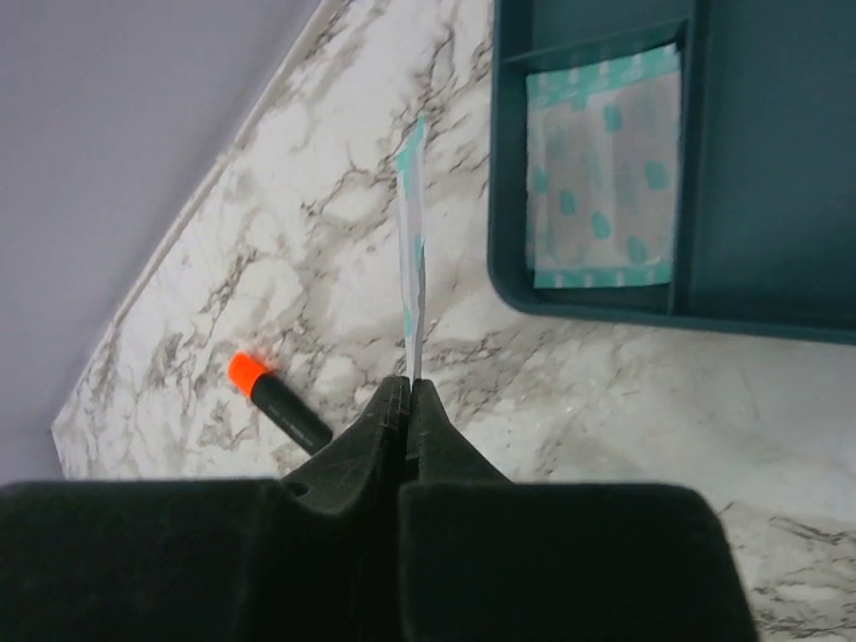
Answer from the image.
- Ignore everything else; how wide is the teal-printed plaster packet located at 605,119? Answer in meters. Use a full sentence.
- To fit around the teal-printed plaster packet located at 605,119, the fingers should spread 0.064 m.
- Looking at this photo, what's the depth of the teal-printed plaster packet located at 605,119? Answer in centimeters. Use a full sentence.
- The teal-printed plaster packet located at 605,119 is at a depth of 21.9 cm.
